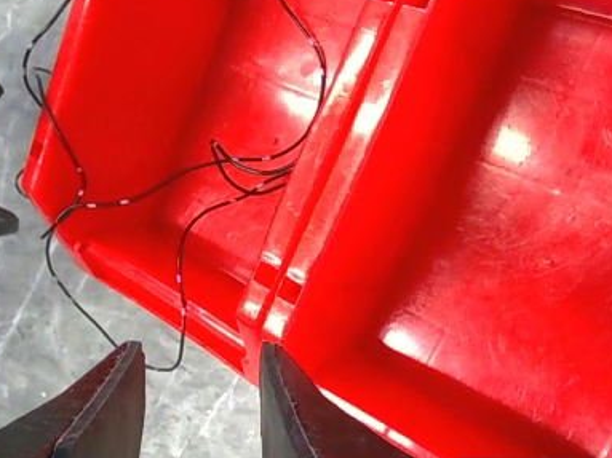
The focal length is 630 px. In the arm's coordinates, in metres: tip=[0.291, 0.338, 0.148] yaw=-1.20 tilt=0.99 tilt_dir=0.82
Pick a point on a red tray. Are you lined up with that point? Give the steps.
Red tray: at (486, 254)
Spot straight below the gripper: (327, 331)
Offset right in the image ≈ 0.037 m
Offset up in the image ≈ 0.025 m
Image right, in the arm's axes = (cos(yaw), sin(yaw)) = (cos(-1.20), sin(-1.20)) = (0.362, -0.932)
Image up, in the arm's axes = (-sin(yaw), cos(yaw)) = (0.932, 0.362)
Move = offset right · image right + offset up · image up = 0.037 · (0.362, -0.932) + 0.025 · (0.932, 0.362) = (0.037, -0.025) m
Target = tip + move = (0.291, 0.338) + (0.037, -0.025) = (0.328, 0.313) m
Distance to move = √(0.037² + (-0.025)²) = 0.045 m
Lined up (within 0.02 m)? 0.045 ≥ 0.02, so no
